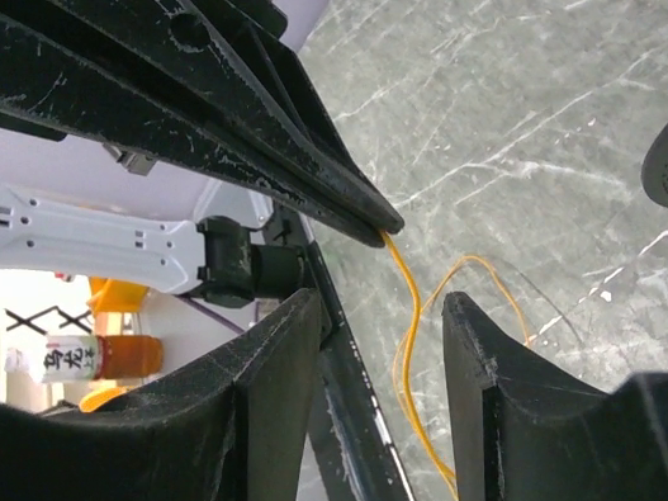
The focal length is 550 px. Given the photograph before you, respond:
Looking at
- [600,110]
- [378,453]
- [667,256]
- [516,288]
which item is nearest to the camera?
[667,256]

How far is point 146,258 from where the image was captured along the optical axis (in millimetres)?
522

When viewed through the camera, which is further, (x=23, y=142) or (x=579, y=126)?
(x=23, y=142)

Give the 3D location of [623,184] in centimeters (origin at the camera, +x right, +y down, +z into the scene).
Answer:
(20.4, -4.6, 36.4)

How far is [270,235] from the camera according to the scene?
73.0cm

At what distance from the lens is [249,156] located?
153 mm

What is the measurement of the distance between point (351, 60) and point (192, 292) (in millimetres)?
318

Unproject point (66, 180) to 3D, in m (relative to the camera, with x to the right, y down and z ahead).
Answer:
(-0.378, -0.101, 0.833)

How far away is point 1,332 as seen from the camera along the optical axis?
272.6 cm

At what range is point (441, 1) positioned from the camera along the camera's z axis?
1.740ft

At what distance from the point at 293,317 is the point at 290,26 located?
2.278 ft

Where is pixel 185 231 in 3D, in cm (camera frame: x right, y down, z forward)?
(-14.1, -1.9, 55.4)

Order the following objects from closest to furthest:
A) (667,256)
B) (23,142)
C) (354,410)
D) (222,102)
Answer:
1. (222,102)
2. (667,256)
3. (354,410)
4. (23,142)

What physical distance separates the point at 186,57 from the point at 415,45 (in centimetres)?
46.5

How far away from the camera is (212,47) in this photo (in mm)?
138

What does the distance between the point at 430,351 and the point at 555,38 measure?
289mm

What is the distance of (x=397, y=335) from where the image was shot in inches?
21.06

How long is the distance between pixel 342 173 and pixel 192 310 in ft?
2.66

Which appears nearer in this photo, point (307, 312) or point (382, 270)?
point (307, 312)

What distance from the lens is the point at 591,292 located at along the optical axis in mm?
376

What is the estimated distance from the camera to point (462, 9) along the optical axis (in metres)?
0.51

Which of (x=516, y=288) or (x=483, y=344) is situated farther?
(x=516, y=288)

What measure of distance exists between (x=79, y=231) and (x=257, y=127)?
38.3cm
